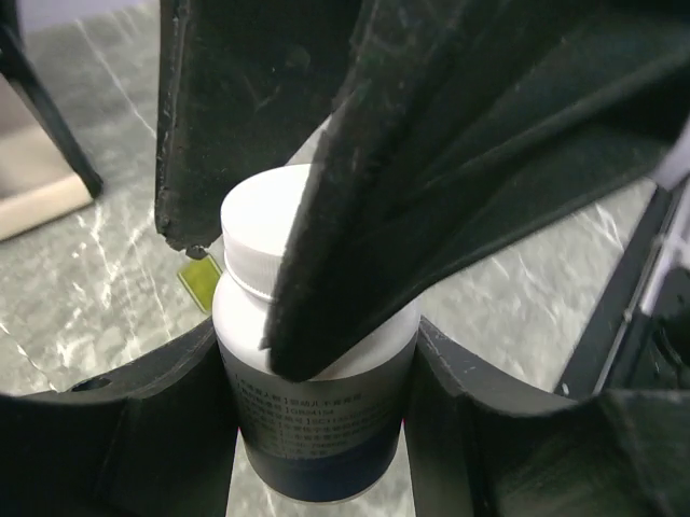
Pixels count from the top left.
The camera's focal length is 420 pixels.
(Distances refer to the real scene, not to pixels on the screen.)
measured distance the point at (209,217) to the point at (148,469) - 53 mm.
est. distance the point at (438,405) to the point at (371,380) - 14 mm.
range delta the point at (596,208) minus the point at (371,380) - 384 mm.
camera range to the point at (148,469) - 69 mm.
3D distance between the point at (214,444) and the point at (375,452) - 40 mm.
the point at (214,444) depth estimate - 102 mm.
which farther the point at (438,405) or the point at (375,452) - The point at (375,452).
